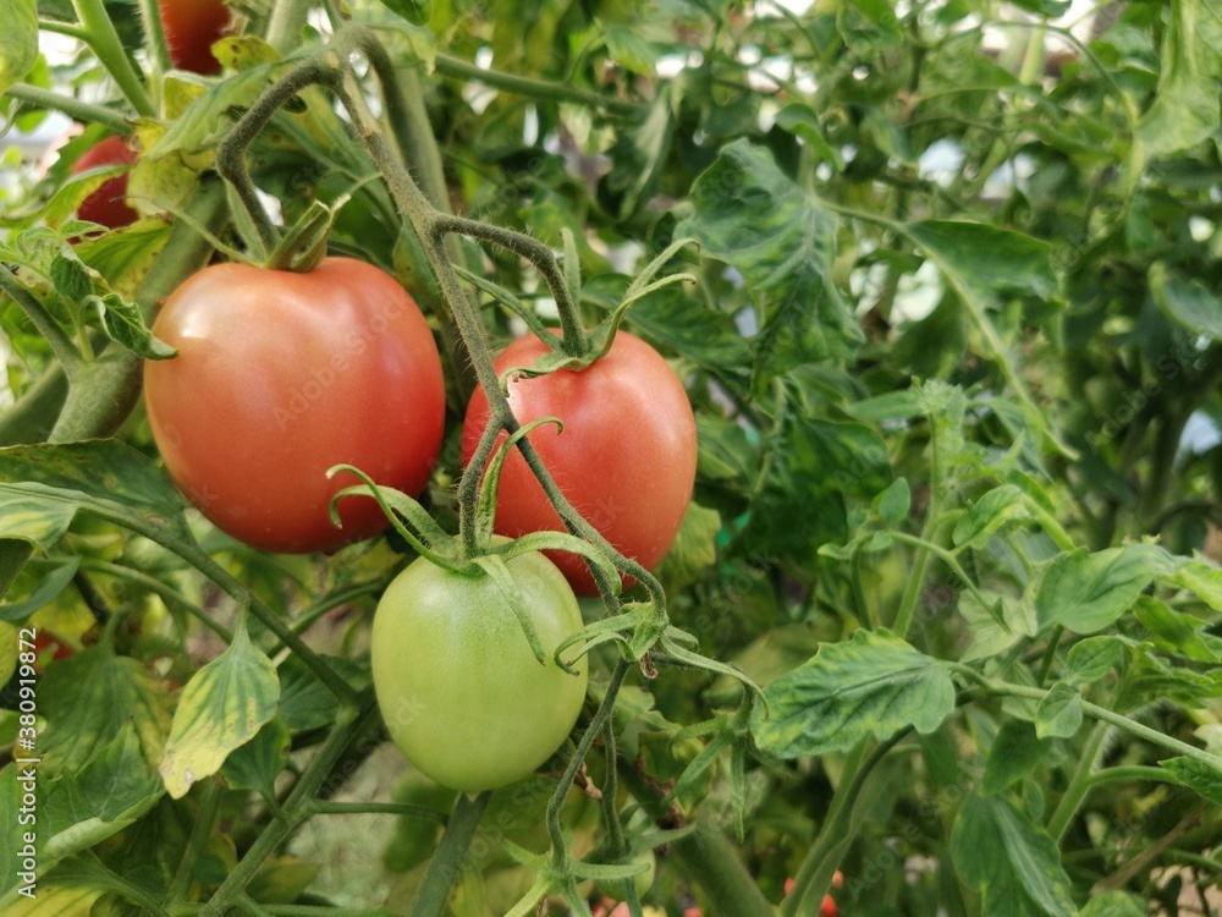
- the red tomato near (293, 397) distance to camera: 0.354m
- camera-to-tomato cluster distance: 0.364m
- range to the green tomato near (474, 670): 0.314m
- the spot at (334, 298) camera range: 0.363m
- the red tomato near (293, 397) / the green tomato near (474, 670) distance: 0.089m
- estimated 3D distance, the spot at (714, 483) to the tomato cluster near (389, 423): 0.139m
